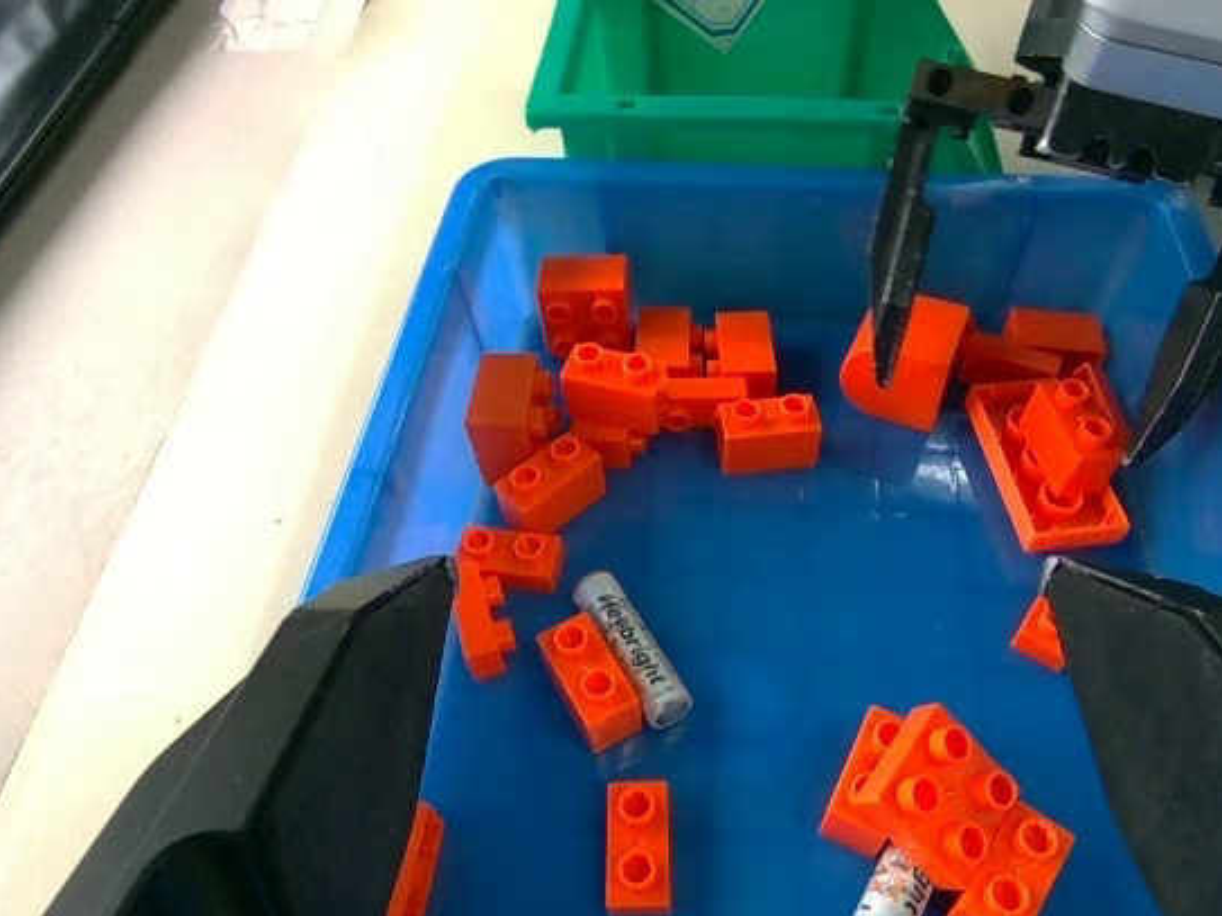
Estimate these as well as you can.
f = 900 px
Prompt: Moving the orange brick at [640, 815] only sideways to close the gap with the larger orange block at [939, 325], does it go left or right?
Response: right

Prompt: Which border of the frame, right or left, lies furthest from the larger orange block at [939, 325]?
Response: left

